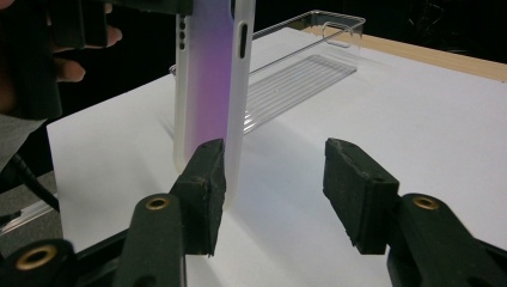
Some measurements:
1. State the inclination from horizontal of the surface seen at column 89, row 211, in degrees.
0
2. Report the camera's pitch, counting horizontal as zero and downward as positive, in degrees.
41
